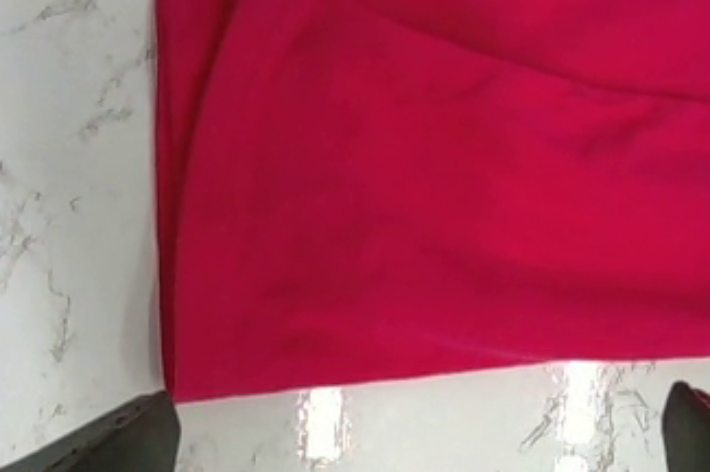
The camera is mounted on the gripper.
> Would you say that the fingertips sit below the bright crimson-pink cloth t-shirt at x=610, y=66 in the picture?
yes
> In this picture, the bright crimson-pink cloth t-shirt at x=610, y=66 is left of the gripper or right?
right
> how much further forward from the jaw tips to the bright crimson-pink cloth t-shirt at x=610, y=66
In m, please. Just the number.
0.194
